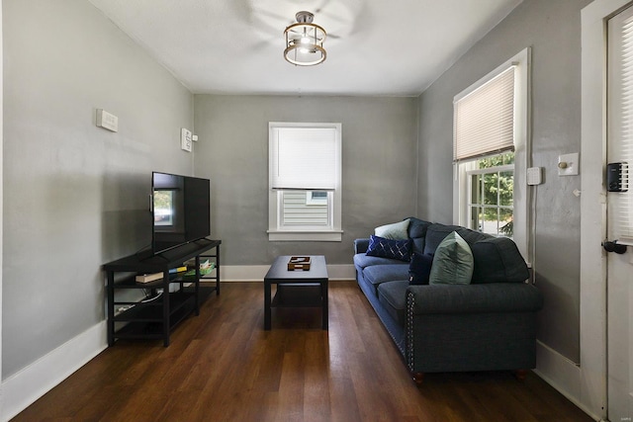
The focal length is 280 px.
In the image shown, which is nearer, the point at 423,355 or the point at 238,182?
the point at 423,355

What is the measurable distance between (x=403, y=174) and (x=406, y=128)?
0.69 metres

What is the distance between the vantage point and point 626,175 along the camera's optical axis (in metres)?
1.46

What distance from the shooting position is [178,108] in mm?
3578

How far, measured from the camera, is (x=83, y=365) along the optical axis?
205cm

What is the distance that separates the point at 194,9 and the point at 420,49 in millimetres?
2152

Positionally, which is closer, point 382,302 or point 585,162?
point 585,162

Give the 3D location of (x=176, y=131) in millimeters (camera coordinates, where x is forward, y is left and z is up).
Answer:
(3531, 1796, 1015)

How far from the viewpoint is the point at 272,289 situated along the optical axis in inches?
147

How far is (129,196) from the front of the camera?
263 cm

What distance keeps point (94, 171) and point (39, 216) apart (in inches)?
22.6

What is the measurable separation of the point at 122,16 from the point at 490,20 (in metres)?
3.12

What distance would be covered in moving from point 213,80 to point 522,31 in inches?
130

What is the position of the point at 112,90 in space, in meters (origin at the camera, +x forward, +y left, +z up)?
(2.36, 1.75, 1.03)

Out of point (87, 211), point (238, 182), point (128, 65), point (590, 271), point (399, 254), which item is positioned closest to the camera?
point (590, 271)

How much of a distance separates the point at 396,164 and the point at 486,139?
169cm

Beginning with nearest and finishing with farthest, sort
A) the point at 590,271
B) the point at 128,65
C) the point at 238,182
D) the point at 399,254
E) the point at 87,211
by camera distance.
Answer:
the point at 590,271 → the point at 87,211 → the point at 128,65 → the point at 399,254 → the point at 238,182

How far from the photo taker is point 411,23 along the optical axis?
239cm

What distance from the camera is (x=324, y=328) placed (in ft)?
8.43

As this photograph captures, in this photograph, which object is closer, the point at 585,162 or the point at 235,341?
the point at 585,162

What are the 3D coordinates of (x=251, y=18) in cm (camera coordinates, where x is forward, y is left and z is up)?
(234, 55, 164)

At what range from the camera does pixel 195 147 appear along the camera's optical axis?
160 inches

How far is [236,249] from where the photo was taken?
162 inches
